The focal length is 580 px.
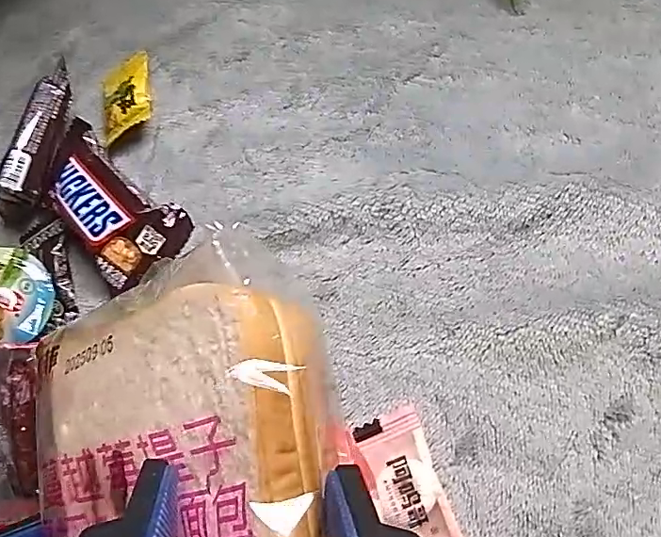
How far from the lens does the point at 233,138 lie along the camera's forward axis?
217mm

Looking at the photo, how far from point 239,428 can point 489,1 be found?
186mm

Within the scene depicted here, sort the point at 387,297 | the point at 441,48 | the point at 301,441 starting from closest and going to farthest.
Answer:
the point at 301,441 → the point at 387,297 → the point at 441,48

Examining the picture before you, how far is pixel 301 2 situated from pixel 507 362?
0.171m

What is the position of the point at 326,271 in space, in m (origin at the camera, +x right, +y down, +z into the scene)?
(-0.001, 0.001, 0.186)

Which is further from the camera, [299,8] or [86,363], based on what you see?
[299,8]

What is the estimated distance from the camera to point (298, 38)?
0.227 meters

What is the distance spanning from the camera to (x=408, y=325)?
172mm

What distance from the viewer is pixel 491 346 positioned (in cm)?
16.2

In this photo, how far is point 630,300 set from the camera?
0.155m

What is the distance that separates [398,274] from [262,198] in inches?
2.27

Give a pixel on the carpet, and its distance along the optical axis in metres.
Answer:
(523, 190), 0.176 metres

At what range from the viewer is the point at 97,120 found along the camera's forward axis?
245mm

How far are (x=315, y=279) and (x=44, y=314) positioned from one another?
0.345 feet

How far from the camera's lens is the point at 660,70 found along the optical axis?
0.577ft

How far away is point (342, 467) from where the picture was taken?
0.114 metres

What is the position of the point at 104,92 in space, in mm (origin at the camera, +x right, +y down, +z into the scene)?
(-102, -85, 249)

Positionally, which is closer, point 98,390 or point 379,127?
point 98,390
